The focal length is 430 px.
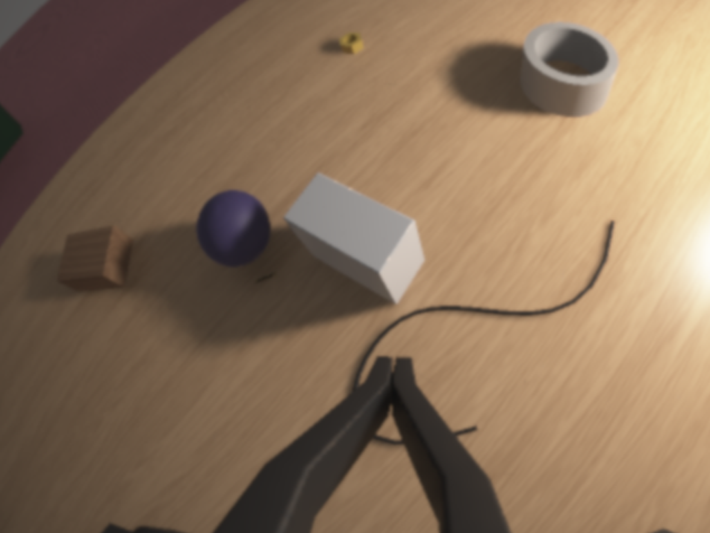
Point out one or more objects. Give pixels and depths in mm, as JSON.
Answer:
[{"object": "block", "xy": [96, 259], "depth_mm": 395}, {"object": "ball", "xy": [233, 228], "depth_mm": 334}, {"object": "box", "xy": [356, 235], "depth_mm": 290}, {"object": "nut", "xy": [351, 42], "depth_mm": 470}]

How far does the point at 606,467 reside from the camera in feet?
0.836

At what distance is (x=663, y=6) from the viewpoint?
0.395m

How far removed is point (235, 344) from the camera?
363 mm

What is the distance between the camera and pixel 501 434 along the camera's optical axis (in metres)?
0.286

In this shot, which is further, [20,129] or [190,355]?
[20,129]

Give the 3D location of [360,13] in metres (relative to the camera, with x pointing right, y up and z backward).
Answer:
(-0.003, 0.328, -0.493)

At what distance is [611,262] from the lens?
30.8 centimetres

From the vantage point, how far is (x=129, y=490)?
13.25 inches

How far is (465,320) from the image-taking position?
0.323 m

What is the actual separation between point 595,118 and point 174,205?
0.450 meters

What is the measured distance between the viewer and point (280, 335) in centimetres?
35.6

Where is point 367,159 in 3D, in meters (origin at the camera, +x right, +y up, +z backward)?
(0.011, 0.101, -0.400)

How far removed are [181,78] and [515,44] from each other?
1.453 ft

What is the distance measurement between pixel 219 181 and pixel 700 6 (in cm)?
68.8

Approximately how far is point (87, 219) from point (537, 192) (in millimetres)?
516
